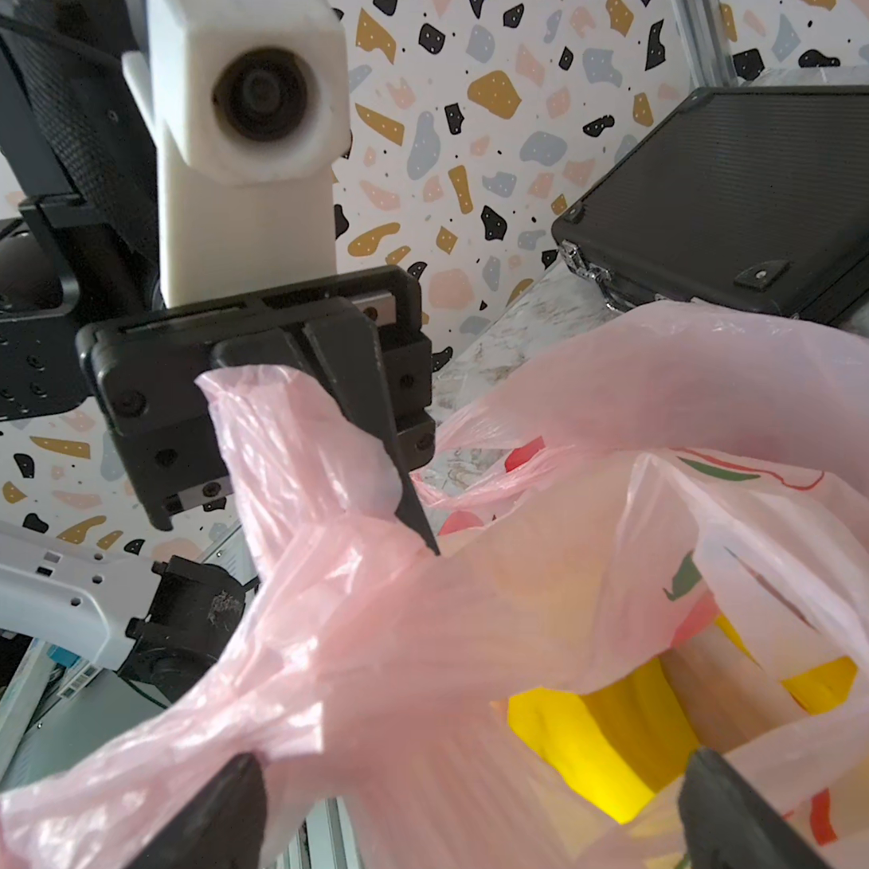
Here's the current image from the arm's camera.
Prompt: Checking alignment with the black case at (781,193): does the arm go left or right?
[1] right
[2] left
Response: [1] right

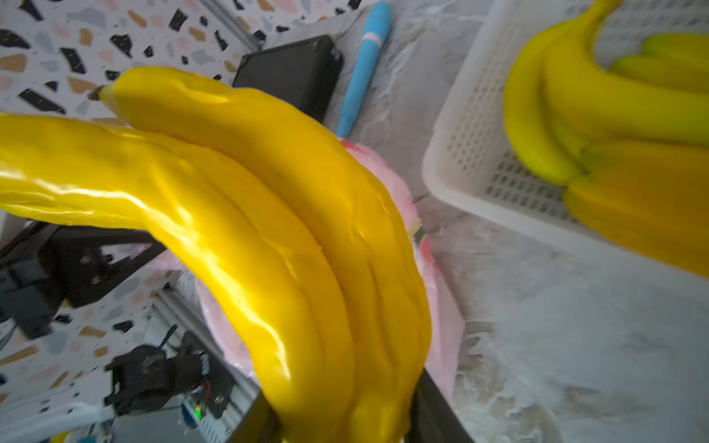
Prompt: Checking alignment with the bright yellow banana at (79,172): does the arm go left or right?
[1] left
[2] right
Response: [1] left

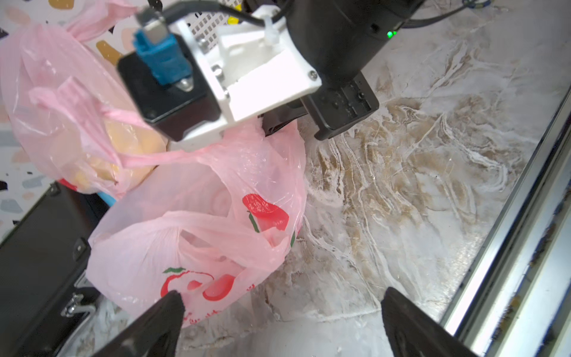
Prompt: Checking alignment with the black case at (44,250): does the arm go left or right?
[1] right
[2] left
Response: [2] left

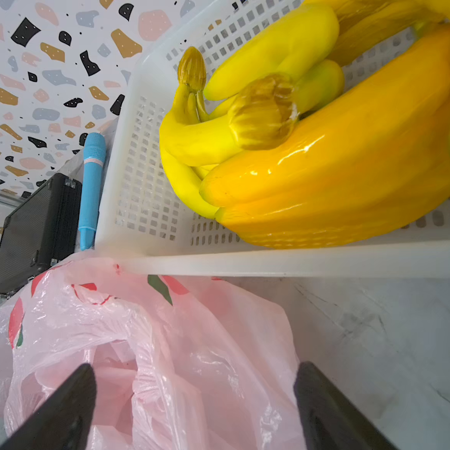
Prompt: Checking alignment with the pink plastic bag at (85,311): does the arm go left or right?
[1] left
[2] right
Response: [1] left

